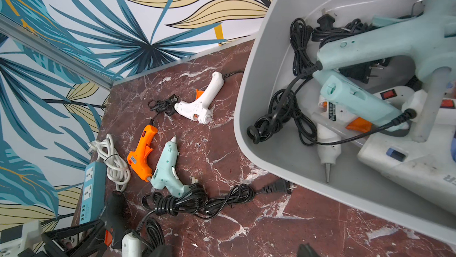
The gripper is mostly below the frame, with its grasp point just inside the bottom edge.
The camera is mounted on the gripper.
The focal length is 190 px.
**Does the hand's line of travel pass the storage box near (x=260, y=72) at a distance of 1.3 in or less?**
No

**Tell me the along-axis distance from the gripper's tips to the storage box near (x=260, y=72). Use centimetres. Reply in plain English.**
The fingertips would come level with the storage box near (x=260, y=72) after a forward move of 25.3 cm.

